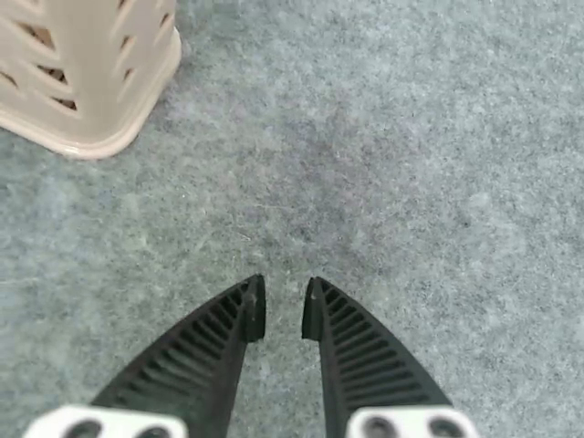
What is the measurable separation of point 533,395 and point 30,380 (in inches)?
7.86

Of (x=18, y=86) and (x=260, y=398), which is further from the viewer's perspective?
(x=260, y=398)

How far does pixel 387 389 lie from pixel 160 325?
8.9 centimetres

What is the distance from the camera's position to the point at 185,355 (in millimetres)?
95

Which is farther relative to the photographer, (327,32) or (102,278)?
(327,32)

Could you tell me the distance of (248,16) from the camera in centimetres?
19.0

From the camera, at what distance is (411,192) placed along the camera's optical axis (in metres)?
0.194

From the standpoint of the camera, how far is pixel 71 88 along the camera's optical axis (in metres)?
0.112

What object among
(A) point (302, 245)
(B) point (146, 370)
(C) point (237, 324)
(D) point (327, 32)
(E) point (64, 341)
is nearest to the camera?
(B) point (146, 370)

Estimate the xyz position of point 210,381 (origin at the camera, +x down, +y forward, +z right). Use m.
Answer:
(0.034, 0.088, -0.019)

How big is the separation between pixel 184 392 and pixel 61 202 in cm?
9.4

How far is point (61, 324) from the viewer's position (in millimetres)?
134

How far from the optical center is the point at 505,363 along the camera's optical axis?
18.5cm

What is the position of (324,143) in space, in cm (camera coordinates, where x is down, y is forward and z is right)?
(-3.4, 18.5, 1.1)

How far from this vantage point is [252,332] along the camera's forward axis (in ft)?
0.393

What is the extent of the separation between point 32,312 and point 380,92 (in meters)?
0.172

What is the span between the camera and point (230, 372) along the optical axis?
0.098m

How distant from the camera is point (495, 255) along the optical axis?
7.88 inches

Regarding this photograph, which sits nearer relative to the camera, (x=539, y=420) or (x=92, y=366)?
(x=92, y=366)

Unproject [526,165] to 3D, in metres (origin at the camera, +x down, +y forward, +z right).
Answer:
(-0.029, 0.222, 0.121)

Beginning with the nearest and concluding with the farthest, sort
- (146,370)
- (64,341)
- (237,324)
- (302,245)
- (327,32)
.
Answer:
(146,370)
(237,324)
(64,341)
(302,245)
(327,32)

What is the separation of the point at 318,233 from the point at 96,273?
85mm
